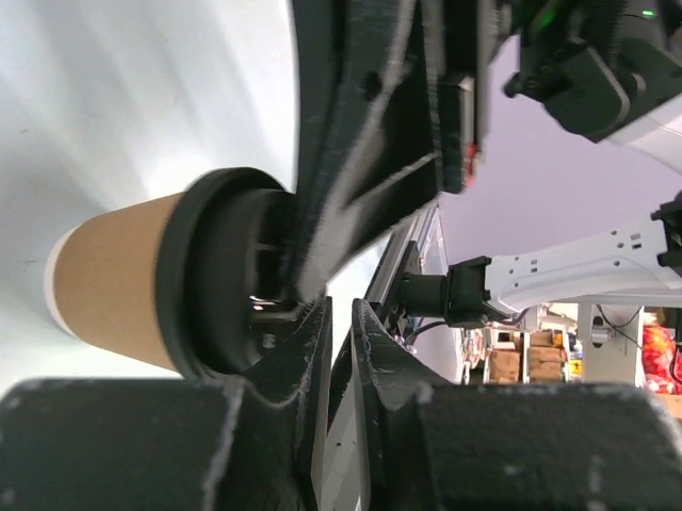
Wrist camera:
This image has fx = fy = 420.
[request] Estimate the real-world distance between point column 417, row 254 and point column 561, row 73.
[reply] Approximately 48.7cm
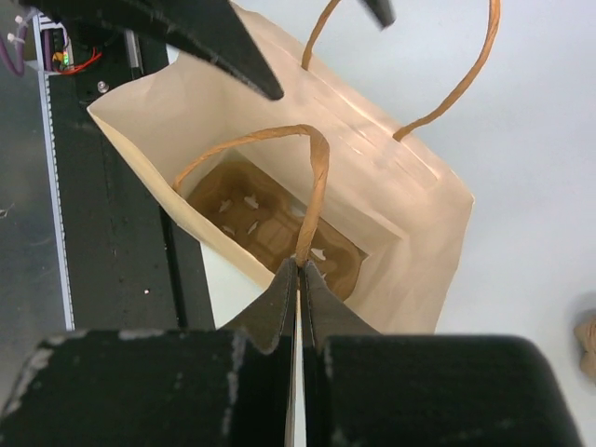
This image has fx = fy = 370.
[request] Estimate the real-world distance between point column 122, row 313 and point column 556, row 215.
[reply] Approximately 58.7cm
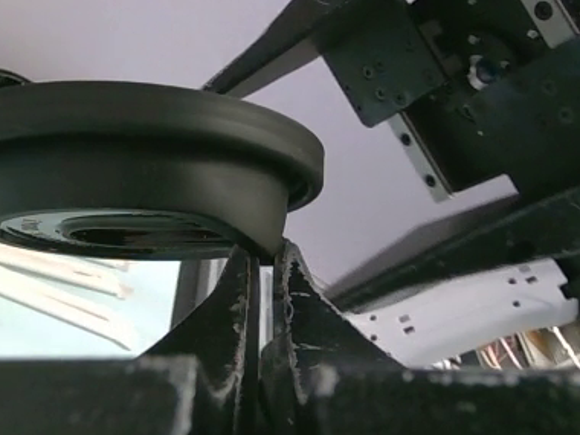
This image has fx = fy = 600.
[request] Estimate the real-world distance between point column 330, row 16 and point column 63, row 154.
[reply] Approximately 11.6cm
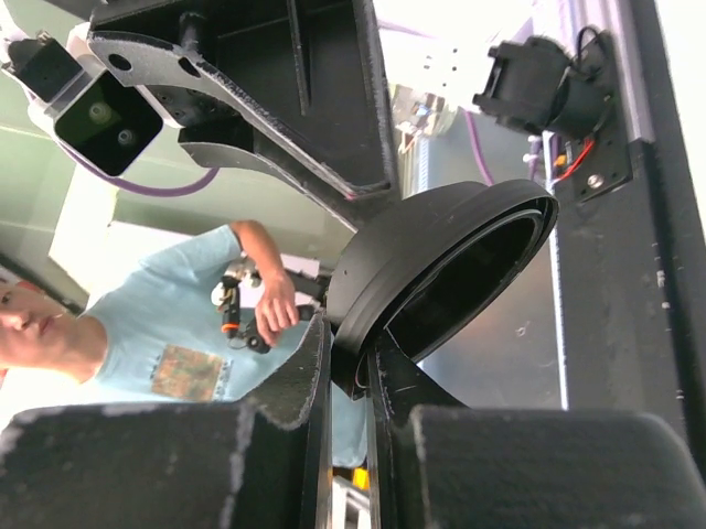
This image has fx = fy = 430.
[request] Estimate the real-world distance between point column 309, row 165 and point column 173, row 268.
[reply] Approximately 100.9cm
